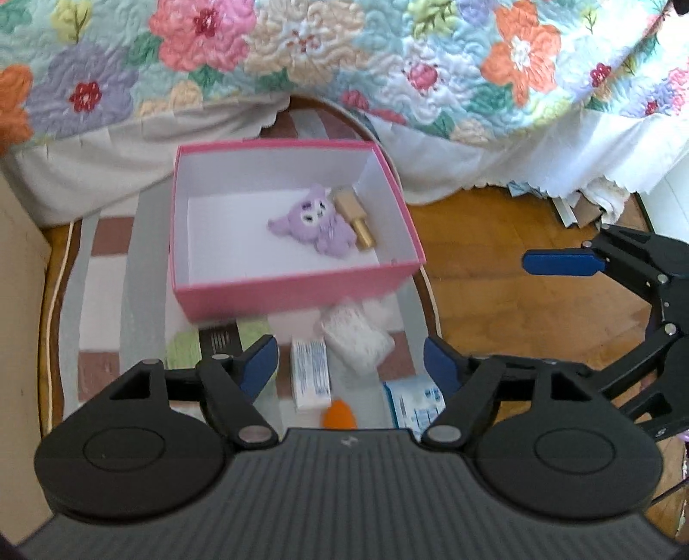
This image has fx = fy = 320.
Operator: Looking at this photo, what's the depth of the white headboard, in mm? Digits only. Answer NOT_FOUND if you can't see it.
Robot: NOT_FOUND
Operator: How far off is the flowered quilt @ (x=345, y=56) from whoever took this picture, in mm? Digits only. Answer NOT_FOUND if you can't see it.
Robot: 327
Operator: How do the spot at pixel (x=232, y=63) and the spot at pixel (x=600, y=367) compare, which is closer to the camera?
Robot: spot at pixel (x=232, y=63)
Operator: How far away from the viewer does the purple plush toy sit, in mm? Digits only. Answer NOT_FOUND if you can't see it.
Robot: 433
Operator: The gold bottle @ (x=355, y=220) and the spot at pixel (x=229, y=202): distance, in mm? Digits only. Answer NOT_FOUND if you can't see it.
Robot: 190
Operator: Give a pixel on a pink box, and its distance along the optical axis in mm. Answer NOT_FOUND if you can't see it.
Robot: (x=297, y=289), 338 mm
